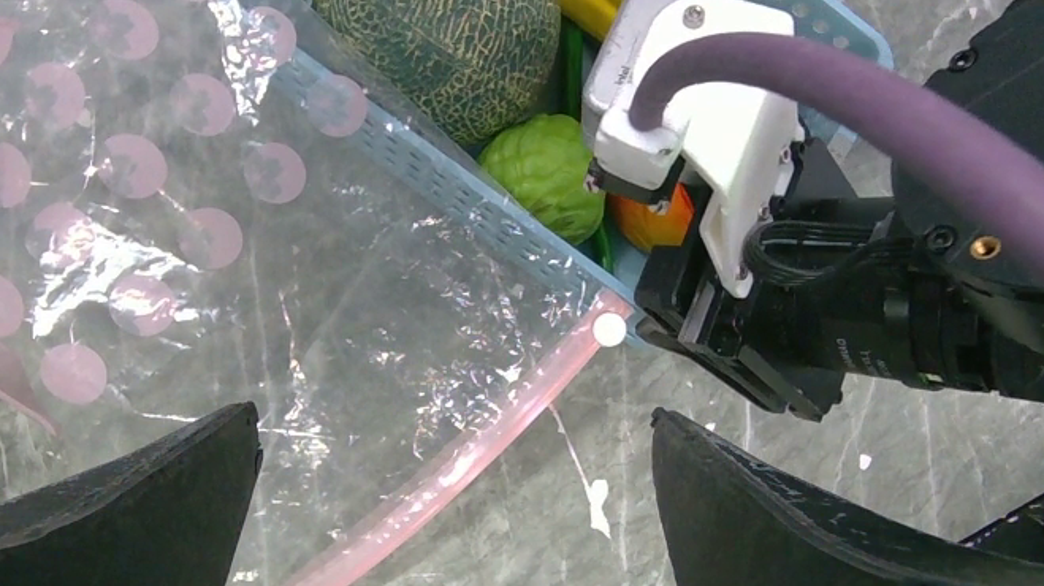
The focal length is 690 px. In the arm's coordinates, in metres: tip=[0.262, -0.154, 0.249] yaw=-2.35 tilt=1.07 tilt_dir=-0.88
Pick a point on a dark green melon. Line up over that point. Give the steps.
Dark green melon: at (445, 18)
Going straight down, the gripper lands at: (389, 443)
Offset right in the image ≈ 0.011 m
Offset up in the image ≈ 0.178 m
Image right, in the arm's axes = (cos(yaw), sin(yaw)) = (cos(-2.35), sin(-2.35)) = (-0.703, -0.711)
Image up, in the arm's axes = (-sin(yaw), cos(yaw)) = (0.711, -0.703)
Move = offset right × image right + offset up × image up = 0.011 × (-0.703, -0.711) + 0.178 × (0.711, -0.703) = (0.119, -0.133) m
Target = tip + move = (0.262, -0.154) + (0.119, -0.133) = (0.381, -0.287) m
Distance to move = √(0.119² + (-0.133)²) = 0.178 m
Lined up before the move (within 0.02 m)? 0.178 ≥ 0.02, so no
